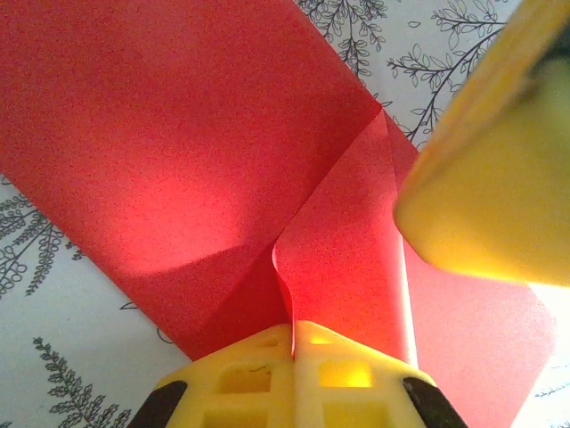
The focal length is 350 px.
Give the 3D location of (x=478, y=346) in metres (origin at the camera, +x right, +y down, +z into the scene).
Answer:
(0.062, 0.043, 0.112)

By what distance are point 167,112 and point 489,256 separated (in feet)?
0.28

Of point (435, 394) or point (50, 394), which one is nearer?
point (435, 394)

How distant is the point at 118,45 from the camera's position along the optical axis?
9.6cm

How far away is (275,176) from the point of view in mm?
103

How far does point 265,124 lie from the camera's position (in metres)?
0.10

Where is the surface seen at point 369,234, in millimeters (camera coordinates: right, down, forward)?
(25, 6, 105)

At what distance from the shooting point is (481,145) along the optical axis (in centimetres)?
4.7

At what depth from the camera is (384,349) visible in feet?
0.33

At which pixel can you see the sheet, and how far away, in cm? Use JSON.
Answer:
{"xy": [179, 134], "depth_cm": 9.7}

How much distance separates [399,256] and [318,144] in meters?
0.04

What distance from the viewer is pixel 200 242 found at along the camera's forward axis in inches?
3.68

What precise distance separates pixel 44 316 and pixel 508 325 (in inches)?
5.41

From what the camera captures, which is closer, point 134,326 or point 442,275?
point 134,326

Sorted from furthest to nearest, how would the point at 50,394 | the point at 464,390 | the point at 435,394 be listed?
1. the point at 464,390
2. the point at 50,394
3. the point at 435,394

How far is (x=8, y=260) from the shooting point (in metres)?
0.08

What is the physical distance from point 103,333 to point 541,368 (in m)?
0.14

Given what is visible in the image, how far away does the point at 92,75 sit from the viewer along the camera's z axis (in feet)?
0.30
